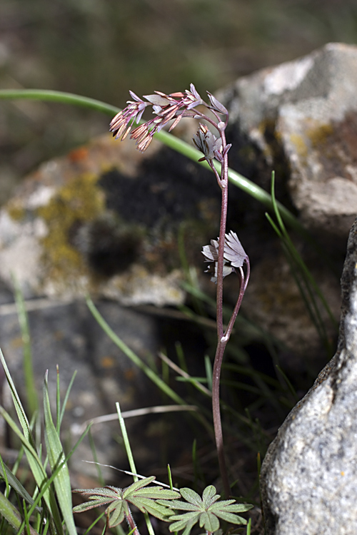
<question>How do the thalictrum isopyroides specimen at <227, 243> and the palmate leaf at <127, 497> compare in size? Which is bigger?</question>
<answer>The thalictrum isopyroides specimen.</answer>
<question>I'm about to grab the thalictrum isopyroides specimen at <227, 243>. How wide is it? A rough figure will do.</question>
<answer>About 0.04 metres.</answer>
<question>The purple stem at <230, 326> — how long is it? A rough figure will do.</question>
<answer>About 0.14 metres.</answer>
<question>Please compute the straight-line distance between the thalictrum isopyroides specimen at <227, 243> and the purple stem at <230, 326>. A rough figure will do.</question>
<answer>About 0.03 metres.</answer>
